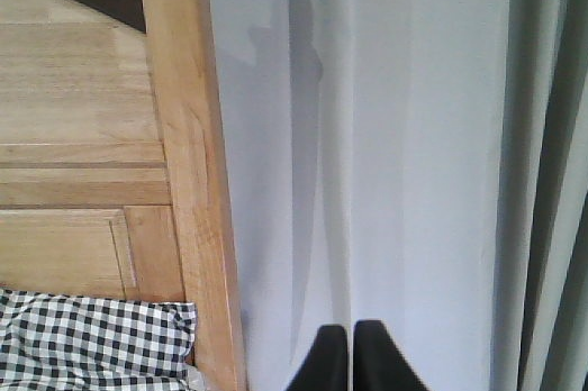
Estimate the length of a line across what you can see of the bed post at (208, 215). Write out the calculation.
Actual size ≈ 7.0 cm
Edges: (175, 219), (229, 213)
Size in the image = √((229 - 175)² + (219 - 213)²) = 54 px
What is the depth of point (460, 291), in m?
0.876
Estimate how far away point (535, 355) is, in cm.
105.4
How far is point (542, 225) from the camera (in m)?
0.971
